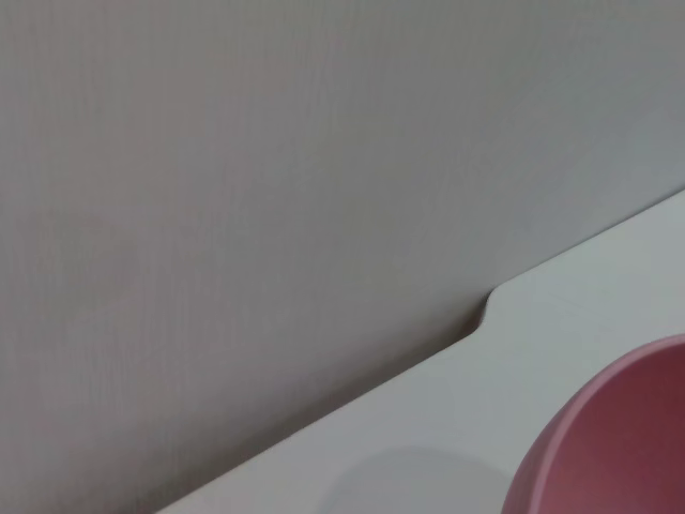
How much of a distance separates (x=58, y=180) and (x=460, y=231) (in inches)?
9.80

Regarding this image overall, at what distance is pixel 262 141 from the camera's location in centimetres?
25.2

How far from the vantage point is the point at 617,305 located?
0.480m

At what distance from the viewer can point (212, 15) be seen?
0.208 metres

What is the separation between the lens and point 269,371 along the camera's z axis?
1.157 ft

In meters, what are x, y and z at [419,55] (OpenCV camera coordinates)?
(0.035, -0.087, 0.278)

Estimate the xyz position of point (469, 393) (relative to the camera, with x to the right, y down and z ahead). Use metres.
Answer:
(0.082, 0.082, 0.400)

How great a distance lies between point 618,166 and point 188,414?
14.00 inches

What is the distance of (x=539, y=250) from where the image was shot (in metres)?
0.490

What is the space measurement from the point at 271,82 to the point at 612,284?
0.359 meters

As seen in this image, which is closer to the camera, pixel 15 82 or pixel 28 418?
pixel 15 82

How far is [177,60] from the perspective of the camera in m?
0.209

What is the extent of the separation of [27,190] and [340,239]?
0.154 meters

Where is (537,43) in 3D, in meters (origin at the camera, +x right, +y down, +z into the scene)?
(0.101, -0.108, 0.328)

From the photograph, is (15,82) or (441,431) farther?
(441,431)

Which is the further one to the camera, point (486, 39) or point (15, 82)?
point (486, 39)

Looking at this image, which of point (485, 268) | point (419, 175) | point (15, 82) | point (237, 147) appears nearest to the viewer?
point (15, 82)

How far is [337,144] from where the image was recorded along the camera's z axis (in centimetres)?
27.8

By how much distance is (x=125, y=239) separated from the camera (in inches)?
9.36

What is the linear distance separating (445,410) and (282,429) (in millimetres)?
100

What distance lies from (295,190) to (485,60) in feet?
0.369

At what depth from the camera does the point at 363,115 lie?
278 millimetres

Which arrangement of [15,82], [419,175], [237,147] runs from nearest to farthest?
[15,82] < [237,147] < [419,175]
